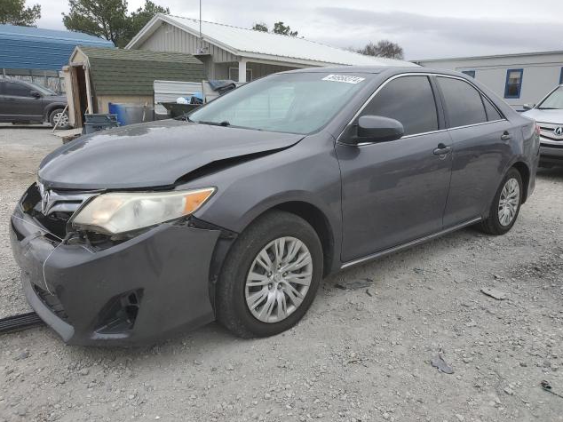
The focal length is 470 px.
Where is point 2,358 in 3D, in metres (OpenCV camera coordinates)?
(-1.50, 0.79, 2.52)

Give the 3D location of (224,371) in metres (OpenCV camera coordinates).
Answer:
(-0.30, 0.84, 2.45)

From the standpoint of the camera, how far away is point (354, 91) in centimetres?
319

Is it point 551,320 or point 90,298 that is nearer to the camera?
point 90,298

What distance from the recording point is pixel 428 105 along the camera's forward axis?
3665 millimetres

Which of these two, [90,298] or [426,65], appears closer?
[90,298]

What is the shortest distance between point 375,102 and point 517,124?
82.9 inches

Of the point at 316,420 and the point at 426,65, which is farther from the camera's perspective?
the point at 426,65

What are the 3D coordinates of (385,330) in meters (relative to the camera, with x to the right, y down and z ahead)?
(0.65, 0.74, 2.90)

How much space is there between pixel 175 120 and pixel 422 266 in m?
2.36

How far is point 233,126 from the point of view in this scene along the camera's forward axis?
3275 mm

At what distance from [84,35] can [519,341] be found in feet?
96.5

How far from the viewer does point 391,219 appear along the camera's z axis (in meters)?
3.27

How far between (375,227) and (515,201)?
7.62ft

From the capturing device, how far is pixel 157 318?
2270mm

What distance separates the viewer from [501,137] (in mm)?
4249

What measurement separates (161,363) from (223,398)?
1.47 feet

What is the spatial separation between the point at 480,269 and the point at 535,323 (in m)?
0.90

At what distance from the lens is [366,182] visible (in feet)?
9.94

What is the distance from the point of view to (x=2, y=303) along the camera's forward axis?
3.10 metres

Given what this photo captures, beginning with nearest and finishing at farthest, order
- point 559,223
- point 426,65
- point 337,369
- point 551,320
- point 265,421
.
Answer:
1. point 265,421
2. point 337,369
3. point 551,320
4. point 559,223
5. point 426,65

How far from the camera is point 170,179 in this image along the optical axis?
7.57 ft

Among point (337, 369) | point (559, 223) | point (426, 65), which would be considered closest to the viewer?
point (337, 369)
